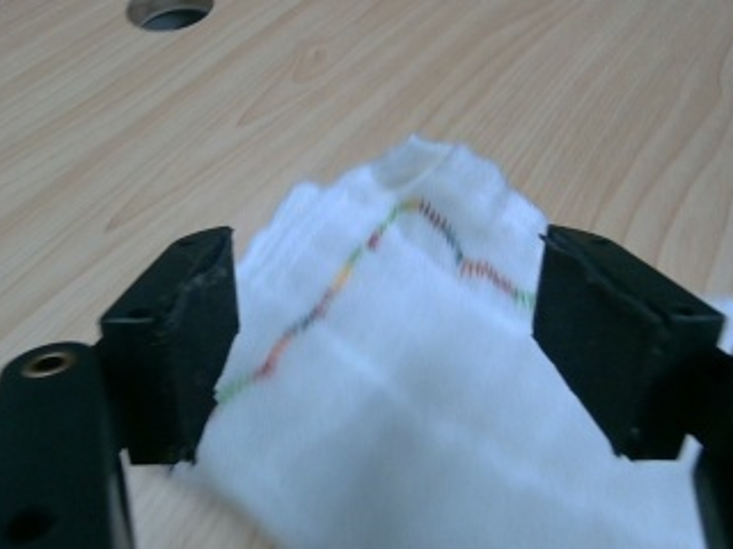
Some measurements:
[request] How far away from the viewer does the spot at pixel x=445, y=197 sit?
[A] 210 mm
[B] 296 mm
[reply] A
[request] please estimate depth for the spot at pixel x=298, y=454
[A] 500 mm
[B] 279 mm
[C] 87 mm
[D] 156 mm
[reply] D
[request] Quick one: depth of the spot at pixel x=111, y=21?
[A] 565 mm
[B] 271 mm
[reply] B
